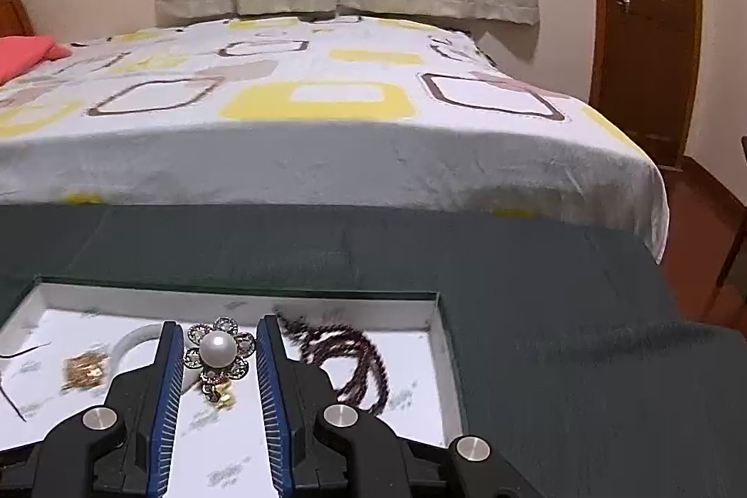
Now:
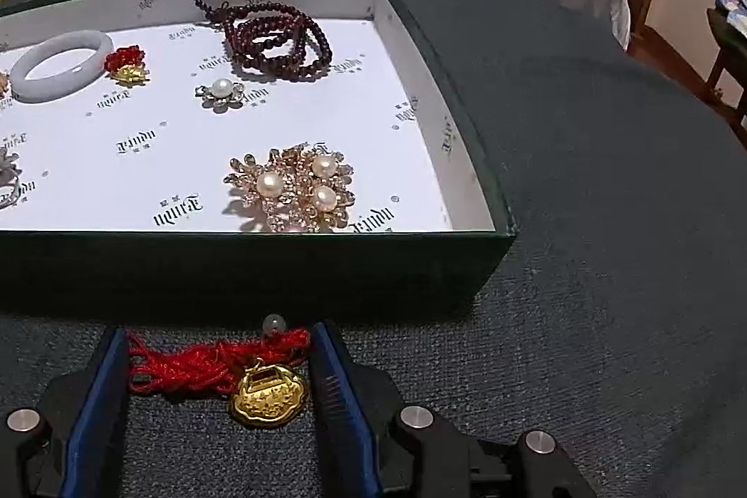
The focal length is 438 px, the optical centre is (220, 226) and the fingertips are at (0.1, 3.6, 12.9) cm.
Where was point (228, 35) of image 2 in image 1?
[303, 354]
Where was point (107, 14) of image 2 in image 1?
[197, 309]
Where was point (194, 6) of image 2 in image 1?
[274, 316]
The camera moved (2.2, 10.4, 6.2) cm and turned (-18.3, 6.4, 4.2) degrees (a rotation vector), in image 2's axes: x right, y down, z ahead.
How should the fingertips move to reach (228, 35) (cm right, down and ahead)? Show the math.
Same point in image 1: (303, 354)
Lens distortion: too large to triangulate
Depth ≈ 22.8 cm
Right of the camera ≈ 0.5 cm
Down from the camera ≈ -10.6 cm
From the fingertips = (right, down, depth) - fingertips = (0.5, -10.6, 22.8) - (0.1, 3.6, 12.9) = (0.4, -14.2, 9.9) cm
Would closing now pinch that exact spot? no
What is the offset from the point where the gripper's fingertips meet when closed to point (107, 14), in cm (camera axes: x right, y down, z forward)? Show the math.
Same point in image 1: (197, 309)
Lens distortion: too large to triangulate
Depth ≈ 26.7 cm
Right of the camera ≈ -7.7 cm
Down from the camera ≈ -14.5 cm
From the fingertips = (right, down, depth) - fingertips = (-7.7, -14.5, 26.7) - (0.1, 3.6, 12.9) = (-7.8, -18.1, 13.8) cm
Would closing now pinch that exact spot? no
